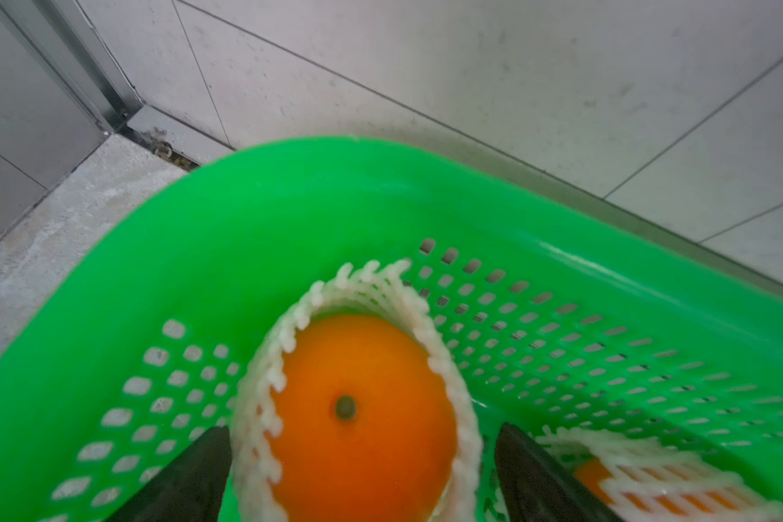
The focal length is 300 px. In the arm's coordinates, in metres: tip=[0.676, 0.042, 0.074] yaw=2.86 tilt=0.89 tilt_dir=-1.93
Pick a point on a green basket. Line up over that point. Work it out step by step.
Green basket: at (270, 224)
Where the gripper would land: (365, 433)
Gap right in the picture ≈ -0.030 m
Gap up in the picture ≈ 0.052 m
Picture right, in the arm's axes = (cos(yaw), sin(yaw)) = (cos(2.86), sin(2.86)) = (-0.961, 0.278)
Picture up, in the arm's axes = (-sin(yaw), cos(yaw)) = (-0.278, -0.961)
Move = gap right * picture right + gap up * picture up = -0.030 * (-0.961, 0.278) + 0.052 * (-0.278, -0.961) = (0.014, -0.058) m
New position = tip + move = (0.676, 0.042) + (0.014, -0.058) = (0.690, -0.016) m
Length of the move = sqrt(0.014^2 + (-0.058)^2) = 0.060 m
Already lined up (within 0.02 m)? 0.060 >= 0.02, so no
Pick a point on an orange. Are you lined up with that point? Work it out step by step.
Orange: at (354, 416)
Where the gripper would land: (365, 433)
Gap right in the picture ≈ -0.004 m
Gap up in the picture ≈ 0.005 m
Picture right, in the arm's axes = (cos(yaw), sin(yaw)) = (cos(2.86), sin(2.86)) = (-0.961, 0.278)
Picture up, in the arm's axes = (-sin(yaw), cos(yaw)) = (-0.278, -0.961)
Move = gap right * picture right + gap up * picture up = -0.004 * (-0.961, 0.278) + 0.005 * (-0.278, -0.961) = (0.002, -0.006) m
New position = tip + move = (0.676, 0.042) + (0.002, -0.006) = (0.678, 0.036) m
Length of the move = sqrt(0.002^2 + (-0.006)^2) = 0.006 m
Lined up (within 0.02 m)? 0.006 < 0.02, so yes
